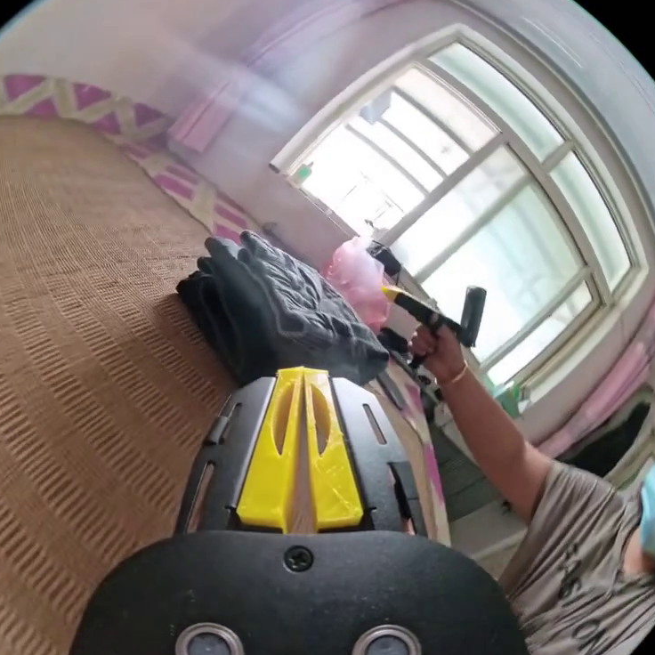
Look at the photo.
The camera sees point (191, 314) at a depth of 36.9 cm.
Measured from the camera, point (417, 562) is 3.9 cm away.
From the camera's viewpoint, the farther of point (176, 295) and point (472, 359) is point (472, 359).
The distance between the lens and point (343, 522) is 5.4 cm.
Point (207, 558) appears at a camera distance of 3.6 cm.
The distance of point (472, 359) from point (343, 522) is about 195.3 cm.
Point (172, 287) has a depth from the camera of 39.8 cm.
